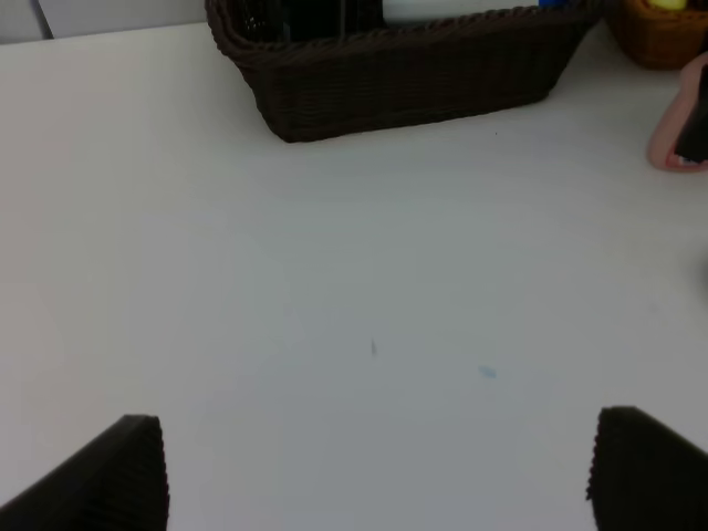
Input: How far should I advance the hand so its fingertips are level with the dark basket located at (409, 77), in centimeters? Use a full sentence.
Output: To be level with the dark basket, the gripper must still advance 41.5 centimeters.
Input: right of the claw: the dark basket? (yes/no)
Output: yes
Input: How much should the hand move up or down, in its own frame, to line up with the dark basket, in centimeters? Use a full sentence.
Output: In the eye-in-hand camera, the up/down gap between the gripper's aim and the dark basket is 1.1 centimeters up.
